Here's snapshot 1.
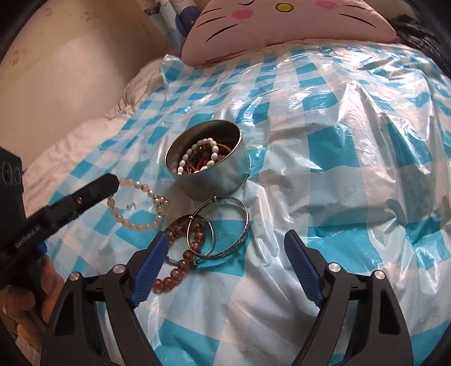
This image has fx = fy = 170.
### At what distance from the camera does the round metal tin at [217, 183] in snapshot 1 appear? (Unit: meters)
about 0.183 metres

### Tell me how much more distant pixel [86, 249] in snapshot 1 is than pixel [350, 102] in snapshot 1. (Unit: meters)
about 0.035 metres

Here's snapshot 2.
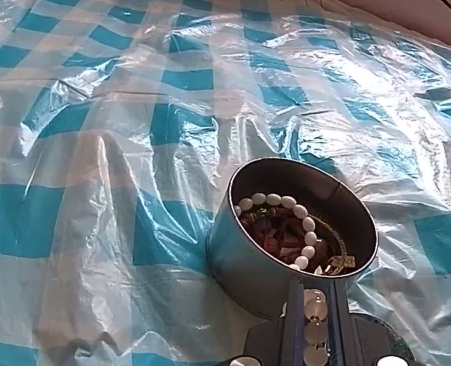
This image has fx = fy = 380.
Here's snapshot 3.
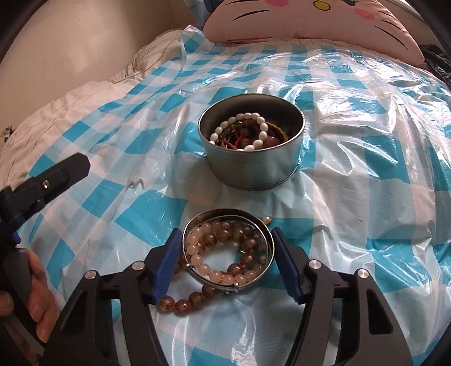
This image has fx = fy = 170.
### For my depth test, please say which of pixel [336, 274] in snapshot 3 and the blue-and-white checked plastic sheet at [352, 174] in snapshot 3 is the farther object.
the blue-and-white checked plastic sheet at [352, 174] in snapshot 3

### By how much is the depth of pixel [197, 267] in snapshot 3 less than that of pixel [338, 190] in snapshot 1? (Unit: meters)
0.026 metres

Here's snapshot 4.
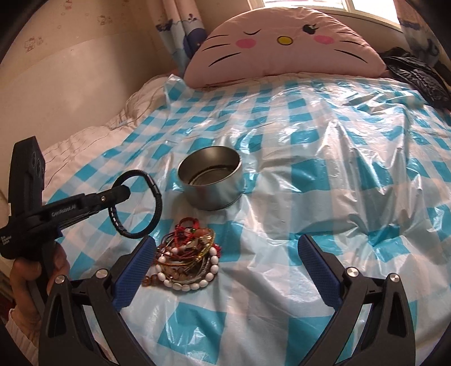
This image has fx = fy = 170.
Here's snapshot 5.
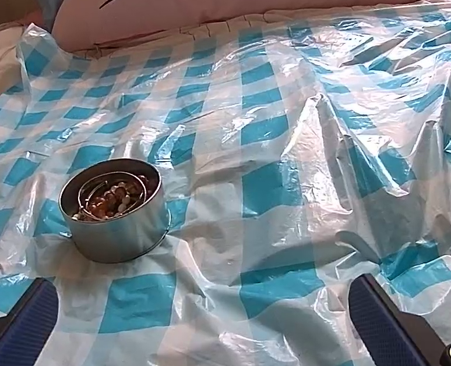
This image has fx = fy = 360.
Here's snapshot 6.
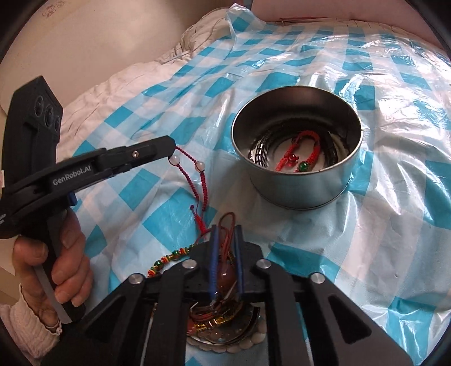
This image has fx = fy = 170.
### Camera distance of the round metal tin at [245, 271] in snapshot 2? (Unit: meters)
about 0.202 metres

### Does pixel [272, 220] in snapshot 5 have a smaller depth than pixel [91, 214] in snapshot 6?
no

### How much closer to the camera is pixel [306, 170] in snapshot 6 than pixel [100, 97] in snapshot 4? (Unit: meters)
0.510 metres

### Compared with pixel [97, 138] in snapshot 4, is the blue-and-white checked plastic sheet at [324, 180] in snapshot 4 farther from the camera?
no

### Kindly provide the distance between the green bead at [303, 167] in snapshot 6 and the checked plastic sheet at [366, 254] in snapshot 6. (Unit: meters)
about 0.082 metres

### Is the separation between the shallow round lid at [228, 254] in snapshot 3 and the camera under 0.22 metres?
yes

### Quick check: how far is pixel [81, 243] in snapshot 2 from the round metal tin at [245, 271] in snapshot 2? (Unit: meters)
about 0.097 metres

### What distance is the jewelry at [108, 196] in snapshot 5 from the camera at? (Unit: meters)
about 0.329 metres

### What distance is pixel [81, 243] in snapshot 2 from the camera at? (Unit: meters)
about 0.210 metres

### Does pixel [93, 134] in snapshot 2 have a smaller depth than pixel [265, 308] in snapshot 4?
no

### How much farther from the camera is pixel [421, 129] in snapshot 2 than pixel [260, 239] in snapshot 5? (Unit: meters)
0.120 metres

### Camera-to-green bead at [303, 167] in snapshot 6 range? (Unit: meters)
about 0.126 metres

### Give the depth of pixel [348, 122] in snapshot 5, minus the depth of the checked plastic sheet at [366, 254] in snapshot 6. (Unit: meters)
0.306 metres

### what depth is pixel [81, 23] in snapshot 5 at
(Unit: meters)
about 0.881 metres

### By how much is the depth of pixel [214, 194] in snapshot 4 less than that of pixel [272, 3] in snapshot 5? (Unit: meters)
0.648 metres

